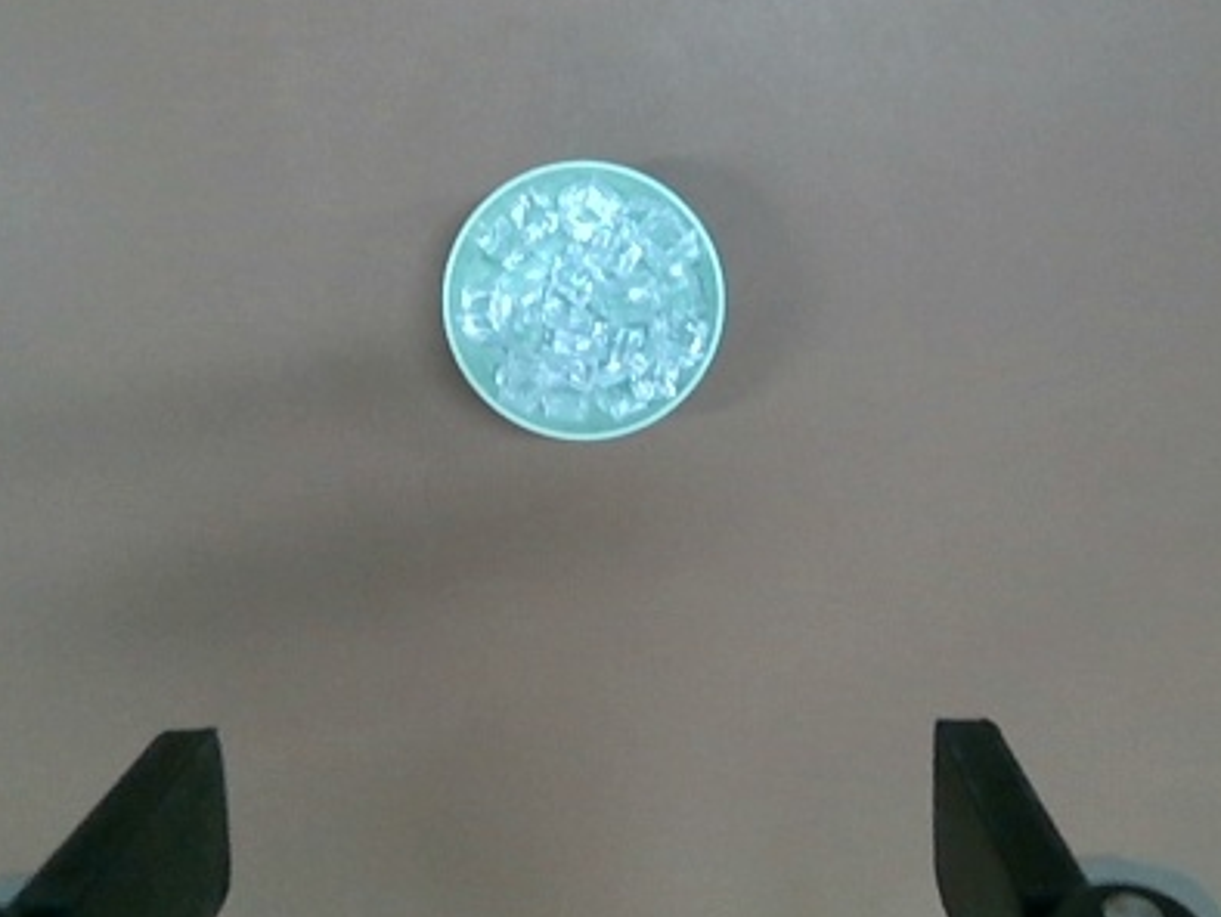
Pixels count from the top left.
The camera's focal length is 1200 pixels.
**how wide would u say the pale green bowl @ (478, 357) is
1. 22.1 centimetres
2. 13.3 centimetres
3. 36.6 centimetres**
2

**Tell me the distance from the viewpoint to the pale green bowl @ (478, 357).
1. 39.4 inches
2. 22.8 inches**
2

